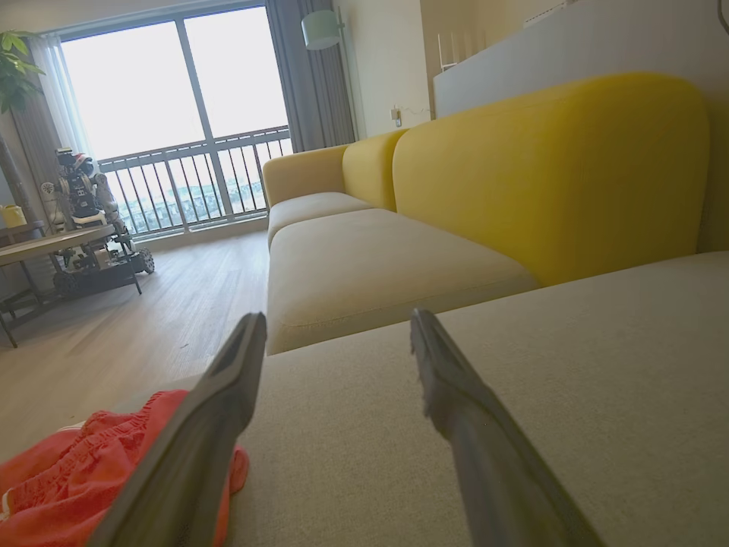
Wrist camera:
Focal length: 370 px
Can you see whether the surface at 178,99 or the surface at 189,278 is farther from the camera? The surface at 178,99
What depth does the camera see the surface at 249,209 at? Approximately 11.8 feet
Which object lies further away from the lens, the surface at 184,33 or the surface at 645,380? The surface at 184,33
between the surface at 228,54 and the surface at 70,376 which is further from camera The surface at 228,54
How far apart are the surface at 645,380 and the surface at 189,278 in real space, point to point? Approximately 7.9 feet
